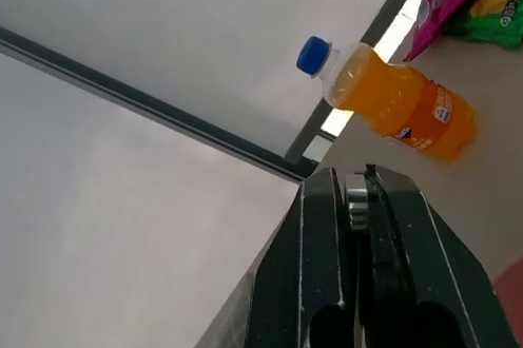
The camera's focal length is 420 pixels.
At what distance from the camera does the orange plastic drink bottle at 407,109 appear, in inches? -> 12.9 inches
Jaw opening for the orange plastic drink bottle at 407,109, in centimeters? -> 5.4 centimeters
